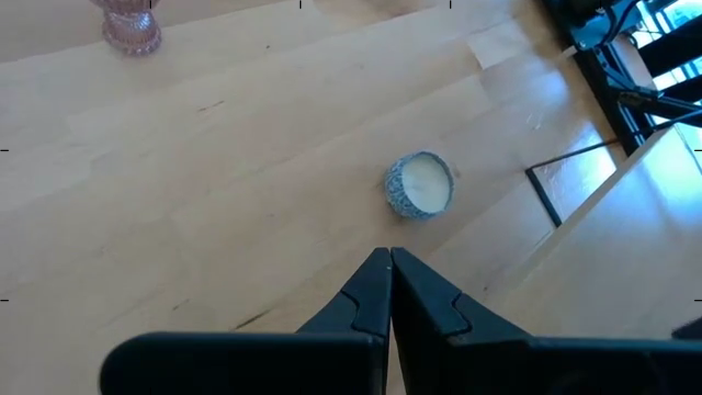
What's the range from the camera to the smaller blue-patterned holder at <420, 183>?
0.322 m.

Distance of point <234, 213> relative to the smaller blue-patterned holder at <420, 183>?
0.163 m.

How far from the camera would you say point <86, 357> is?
0.224 m.

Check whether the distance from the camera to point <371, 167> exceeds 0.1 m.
Yes.

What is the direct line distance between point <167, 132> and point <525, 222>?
0.377 m.

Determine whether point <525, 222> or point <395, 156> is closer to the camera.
Point <395, 156>.

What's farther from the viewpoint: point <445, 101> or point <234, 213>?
Point <445, 101>.

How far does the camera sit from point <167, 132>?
0.272 m.

